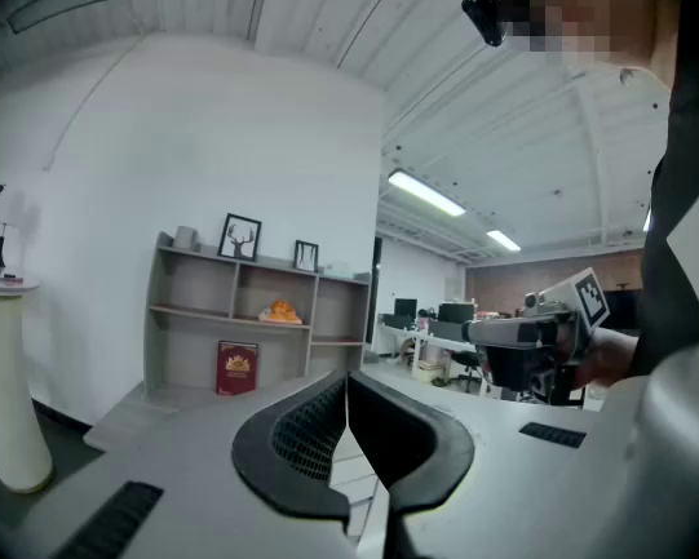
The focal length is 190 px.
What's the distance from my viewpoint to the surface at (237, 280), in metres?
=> 0.64 m.
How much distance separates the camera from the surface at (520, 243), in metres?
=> 3.80 m.
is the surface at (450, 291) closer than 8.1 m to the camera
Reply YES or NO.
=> YES.
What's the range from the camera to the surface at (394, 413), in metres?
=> 0.07 m.
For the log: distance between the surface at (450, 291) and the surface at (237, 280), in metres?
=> 5.64 m.
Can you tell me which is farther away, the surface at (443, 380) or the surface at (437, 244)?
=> The surface at (437, 244).
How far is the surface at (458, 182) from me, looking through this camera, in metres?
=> 2.39 m.
